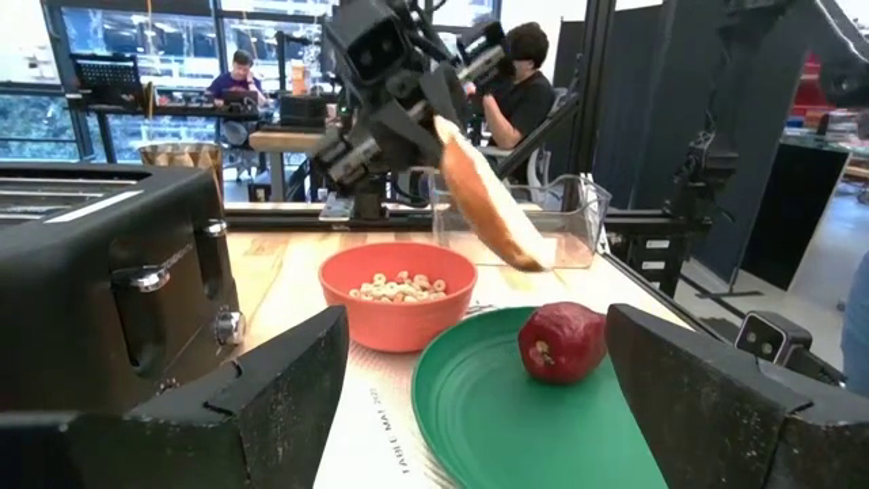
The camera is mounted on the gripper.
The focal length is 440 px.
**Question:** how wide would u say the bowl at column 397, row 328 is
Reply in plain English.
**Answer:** The bowl at column 397, row 328 is approximately 12.5cm in width.

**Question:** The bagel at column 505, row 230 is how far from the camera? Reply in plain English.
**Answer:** The distance from the camera to the bagel at column 505, row 230 is 24.6cm.

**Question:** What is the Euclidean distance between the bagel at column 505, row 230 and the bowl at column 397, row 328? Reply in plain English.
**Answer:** Straight-line distance, the bagel at column 505, row 230 to the bowl at column 397, row 328: 16.1cm.

